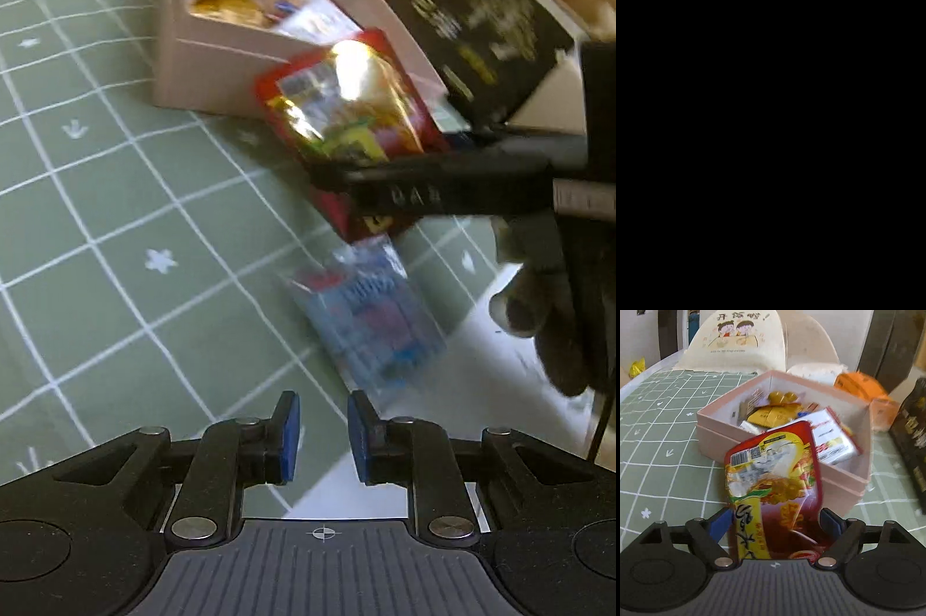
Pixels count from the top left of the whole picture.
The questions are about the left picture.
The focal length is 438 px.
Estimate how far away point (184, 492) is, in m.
0.069
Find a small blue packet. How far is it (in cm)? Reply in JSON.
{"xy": [367, 313], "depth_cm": 22.3}
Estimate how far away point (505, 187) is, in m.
0.154
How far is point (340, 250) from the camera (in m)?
0.247
